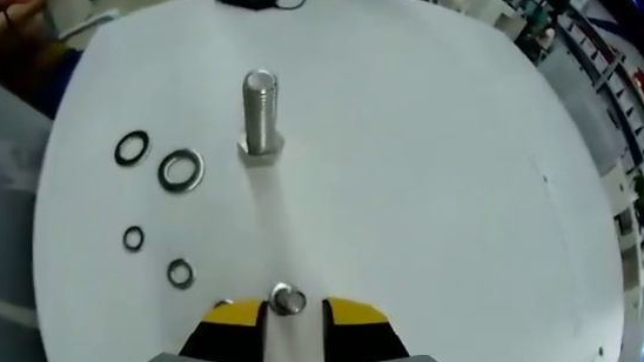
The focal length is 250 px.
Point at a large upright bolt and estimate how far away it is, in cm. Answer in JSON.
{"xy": [260, 115], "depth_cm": 13.8}
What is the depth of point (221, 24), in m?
0.26
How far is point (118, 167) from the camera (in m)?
0.17
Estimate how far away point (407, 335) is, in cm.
13.3
